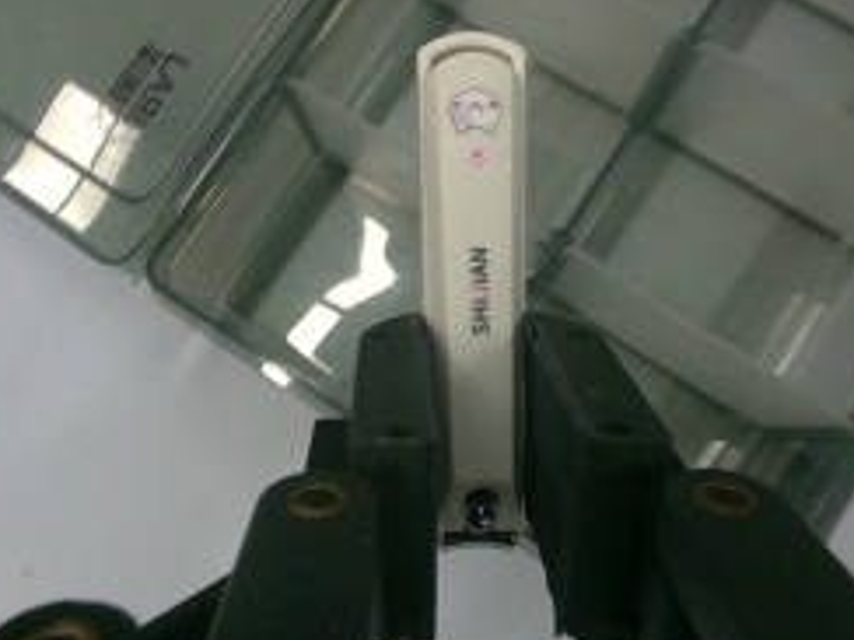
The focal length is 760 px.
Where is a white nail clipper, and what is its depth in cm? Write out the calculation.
Pixel: (470, 64)
Endpoints: (470, 33), (470, 540)
Apparent size = 540 - 33 = 507 px
Actual size ≈ 6.3 cm
Distance from the camera = focal length × actual size / apparent size = 760 × 6.3 / 507 = 9.4 cm
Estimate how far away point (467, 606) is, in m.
0.178
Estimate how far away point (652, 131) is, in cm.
18.5
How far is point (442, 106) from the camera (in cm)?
9.4
